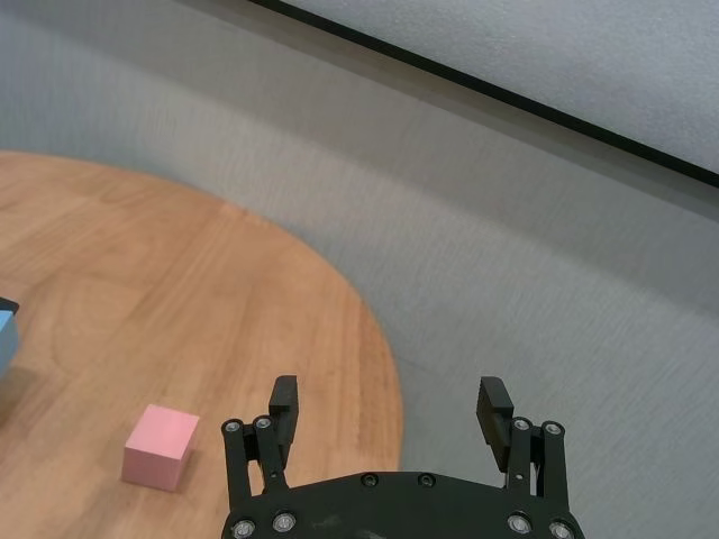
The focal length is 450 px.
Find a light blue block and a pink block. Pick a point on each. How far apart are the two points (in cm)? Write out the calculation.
Light blue block: pixel (8, 328), depth ~ 25.4 cm
Pink block: pixel (158, 442), depth ~ 23.8 cm
Offset in the image plane ~ 11.2 cm
Depth offset = 25.4 - 23.8 = 1.6 cm
Total distance = sqrt(offset in the image plane**2 + depth offset**2) = sqrt(11.2**2 + 1.6**2) = 11.3 cm
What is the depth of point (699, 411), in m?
0.54
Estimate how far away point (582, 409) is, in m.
0.58
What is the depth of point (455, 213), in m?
0.52
